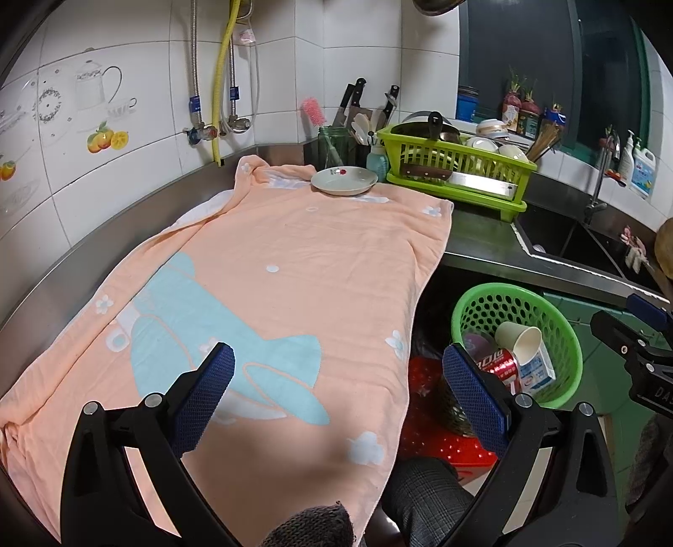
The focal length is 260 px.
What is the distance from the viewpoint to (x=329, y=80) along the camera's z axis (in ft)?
2.44

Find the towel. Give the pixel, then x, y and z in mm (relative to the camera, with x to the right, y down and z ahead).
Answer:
[269, 269], at (-111, -5, 409)

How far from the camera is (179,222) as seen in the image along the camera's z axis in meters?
0.48

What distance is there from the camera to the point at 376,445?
0.681 ft

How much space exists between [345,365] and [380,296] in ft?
0.40

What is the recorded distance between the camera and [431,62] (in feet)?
2.01

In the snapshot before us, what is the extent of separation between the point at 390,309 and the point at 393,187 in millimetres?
392

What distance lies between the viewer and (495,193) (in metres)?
0.54

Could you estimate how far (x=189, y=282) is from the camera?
0.38 m

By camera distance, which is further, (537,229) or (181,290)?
(537,229)

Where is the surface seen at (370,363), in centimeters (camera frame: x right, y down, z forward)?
(3.5, 10.1, 27.6)

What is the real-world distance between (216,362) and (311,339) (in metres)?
0.22

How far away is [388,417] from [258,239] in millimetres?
385

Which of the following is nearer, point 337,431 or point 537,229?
point 337,431

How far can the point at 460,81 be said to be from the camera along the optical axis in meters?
0.67

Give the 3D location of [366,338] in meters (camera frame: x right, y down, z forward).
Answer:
(0.033, 0.079, 0.304)

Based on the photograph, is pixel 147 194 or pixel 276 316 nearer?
pixel 276 316

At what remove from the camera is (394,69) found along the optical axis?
2.186 ft
